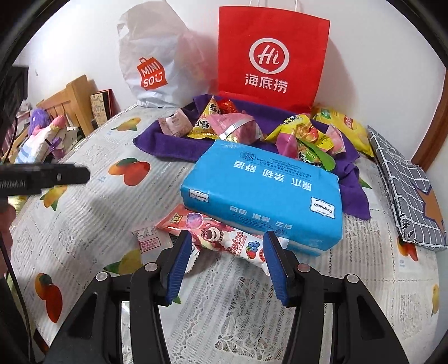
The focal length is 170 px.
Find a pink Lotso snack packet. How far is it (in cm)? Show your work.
Position in the image: (224, 238)
Opposite edges: (212, 249), (224, 223)
Size in the image = √((224 − 212)² + (249 − 223)²) = 29 px
Actual size ≈ 2.5 cm
Distance = focal length × actual size / size in the image = 170 × 2.5 / 29 = 14.7 cm
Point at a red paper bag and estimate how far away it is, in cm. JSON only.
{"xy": [272, 53], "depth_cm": 25.8}
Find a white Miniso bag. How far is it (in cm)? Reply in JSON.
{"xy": [154, 62], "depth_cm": 29.5}
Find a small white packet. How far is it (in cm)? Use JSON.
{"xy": [148, 239], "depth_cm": 14.8}
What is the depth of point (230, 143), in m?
0.190
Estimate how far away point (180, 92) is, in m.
0.360
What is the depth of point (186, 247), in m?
0.100
